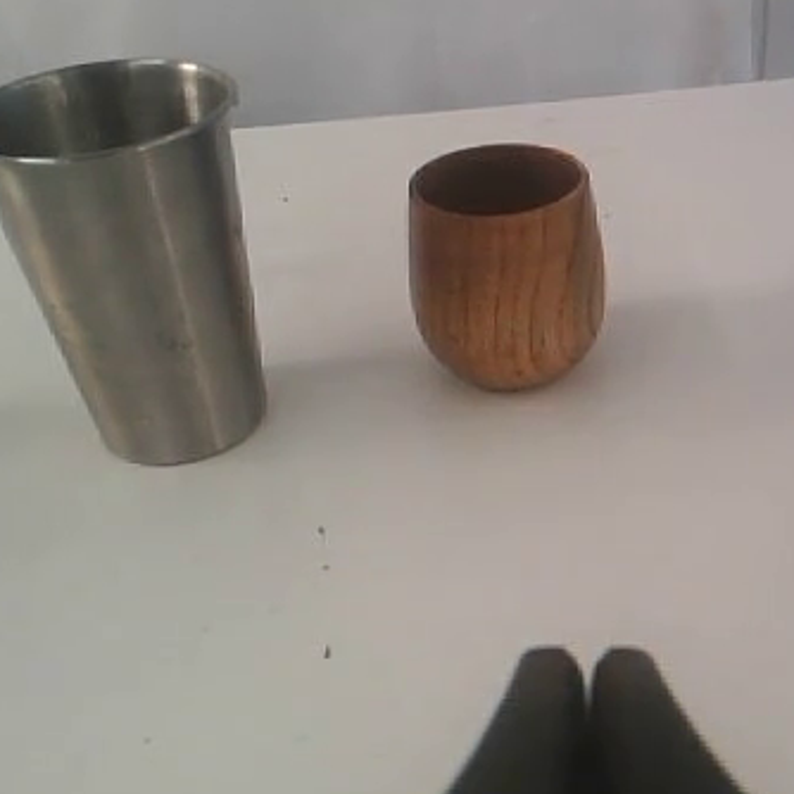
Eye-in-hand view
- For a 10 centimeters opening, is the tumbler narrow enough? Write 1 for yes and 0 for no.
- 1
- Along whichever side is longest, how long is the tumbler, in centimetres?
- 14.4 centimeters
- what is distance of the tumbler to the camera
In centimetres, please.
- 38.2 centimeters
